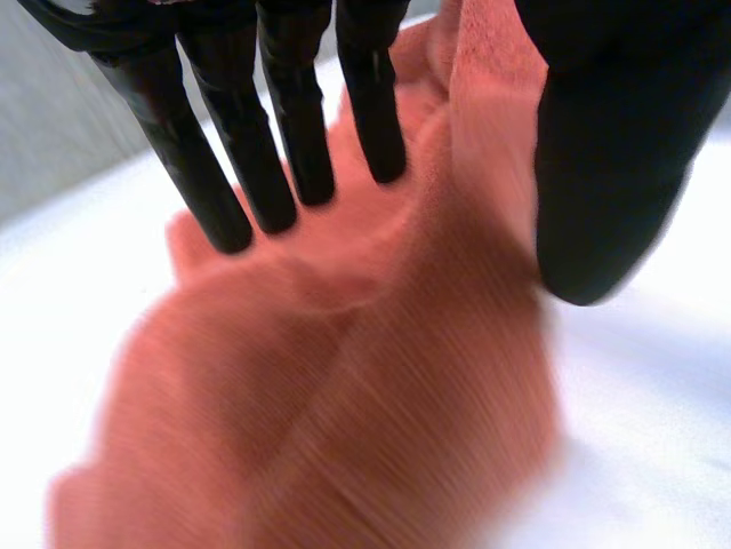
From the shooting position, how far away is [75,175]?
25.98 inches

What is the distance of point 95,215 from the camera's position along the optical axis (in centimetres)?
59.0

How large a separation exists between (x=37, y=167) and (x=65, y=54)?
0.16 metres

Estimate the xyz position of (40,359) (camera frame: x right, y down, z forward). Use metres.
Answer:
(-0.314, 0.078, 0.428)

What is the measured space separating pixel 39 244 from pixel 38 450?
1.042ft

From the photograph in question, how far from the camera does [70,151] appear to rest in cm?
64.8

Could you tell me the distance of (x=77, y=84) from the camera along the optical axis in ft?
2.06

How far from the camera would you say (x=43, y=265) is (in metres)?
0.53

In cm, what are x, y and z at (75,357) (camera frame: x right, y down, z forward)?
(-27.5, 7.5, 42.1)

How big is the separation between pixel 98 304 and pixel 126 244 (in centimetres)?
9.5

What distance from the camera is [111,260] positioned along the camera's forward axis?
51.3cm

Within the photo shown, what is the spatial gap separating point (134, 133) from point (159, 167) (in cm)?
8.8

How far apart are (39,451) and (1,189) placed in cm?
43.6

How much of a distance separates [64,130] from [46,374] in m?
0.40

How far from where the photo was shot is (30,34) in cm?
58.4

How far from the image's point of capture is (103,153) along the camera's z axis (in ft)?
2.21

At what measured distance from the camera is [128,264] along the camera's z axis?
0.50 meters

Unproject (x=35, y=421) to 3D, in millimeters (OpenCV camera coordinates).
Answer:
(-281, 122, 378)
